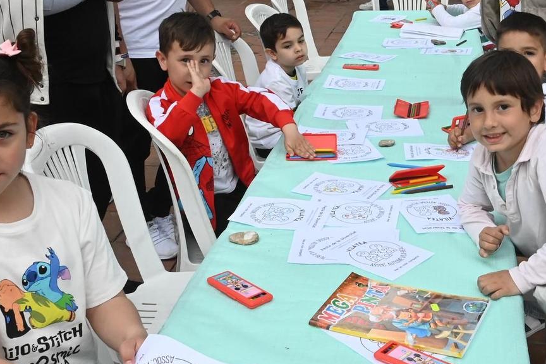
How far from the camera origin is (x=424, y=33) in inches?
173

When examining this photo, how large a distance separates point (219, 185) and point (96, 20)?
2.56ft

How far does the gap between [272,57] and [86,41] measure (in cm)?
127

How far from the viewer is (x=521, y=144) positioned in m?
2.11

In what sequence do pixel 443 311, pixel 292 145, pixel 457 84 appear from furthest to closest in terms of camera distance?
pixel 457 84
pixel 292 145
pixel 443 311

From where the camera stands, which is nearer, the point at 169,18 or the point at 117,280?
the point at 117,280

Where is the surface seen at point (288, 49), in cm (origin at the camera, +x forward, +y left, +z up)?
(383, -8, 66)

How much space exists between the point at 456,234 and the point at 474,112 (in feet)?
1.11

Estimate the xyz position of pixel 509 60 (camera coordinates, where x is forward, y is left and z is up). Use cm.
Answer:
(204, -64, 33)

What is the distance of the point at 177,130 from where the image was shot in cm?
280

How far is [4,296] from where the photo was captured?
1.72m

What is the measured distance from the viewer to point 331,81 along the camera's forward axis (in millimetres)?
3550

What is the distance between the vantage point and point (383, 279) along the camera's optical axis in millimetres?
1877

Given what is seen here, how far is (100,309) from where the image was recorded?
186cm

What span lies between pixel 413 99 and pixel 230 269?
5.25 ft

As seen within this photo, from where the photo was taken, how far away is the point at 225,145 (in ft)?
10.2

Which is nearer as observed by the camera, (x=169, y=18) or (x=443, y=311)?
(x=443, y=311)

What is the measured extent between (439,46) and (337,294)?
8.62ft

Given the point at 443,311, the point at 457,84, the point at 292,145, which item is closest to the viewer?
the point at 443,311

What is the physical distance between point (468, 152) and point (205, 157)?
3.26 feet

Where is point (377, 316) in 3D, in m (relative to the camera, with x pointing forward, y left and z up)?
(1.72, -0.23, -0.29)

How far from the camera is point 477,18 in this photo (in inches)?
179
